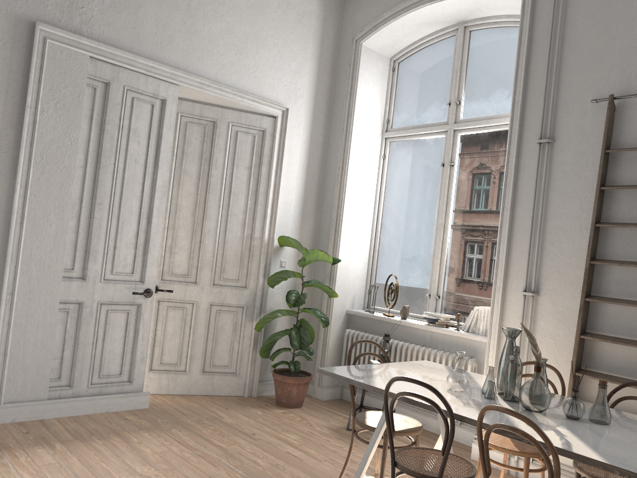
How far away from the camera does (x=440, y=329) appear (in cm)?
497

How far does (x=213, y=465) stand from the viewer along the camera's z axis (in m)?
3.67

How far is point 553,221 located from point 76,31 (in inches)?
153

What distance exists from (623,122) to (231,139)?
3.38m

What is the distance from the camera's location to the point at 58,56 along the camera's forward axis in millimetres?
4149

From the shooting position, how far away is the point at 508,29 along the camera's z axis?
5107 mm

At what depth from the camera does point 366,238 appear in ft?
19.7

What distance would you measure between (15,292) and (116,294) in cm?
76

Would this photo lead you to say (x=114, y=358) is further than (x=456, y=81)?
No

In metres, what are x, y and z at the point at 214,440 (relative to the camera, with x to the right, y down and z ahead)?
(-0.78, 1.48, 4.15)

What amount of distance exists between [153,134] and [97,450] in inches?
100

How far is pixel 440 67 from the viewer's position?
5641 millimetres

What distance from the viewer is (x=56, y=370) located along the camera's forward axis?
4.30 m

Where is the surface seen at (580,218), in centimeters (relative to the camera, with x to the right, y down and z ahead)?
(188, -18, 395)

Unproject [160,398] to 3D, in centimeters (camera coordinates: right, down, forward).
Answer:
(-146, 143, 511)

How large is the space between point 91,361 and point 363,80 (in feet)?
12.4

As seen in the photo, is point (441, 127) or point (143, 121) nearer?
point (143, 121)

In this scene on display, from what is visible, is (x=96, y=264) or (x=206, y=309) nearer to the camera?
(x=96, y=264)

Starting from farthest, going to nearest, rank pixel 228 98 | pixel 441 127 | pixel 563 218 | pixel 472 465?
pixel 441 127 > pixel 228 98 > pixel 563 218 > pixel 472 465

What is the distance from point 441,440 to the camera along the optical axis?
372 centimetres

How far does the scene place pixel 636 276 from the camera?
12.0 feet

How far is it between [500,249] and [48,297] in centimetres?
352

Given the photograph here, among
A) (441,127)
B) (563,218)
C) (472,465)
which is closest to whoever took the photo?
(472,465)
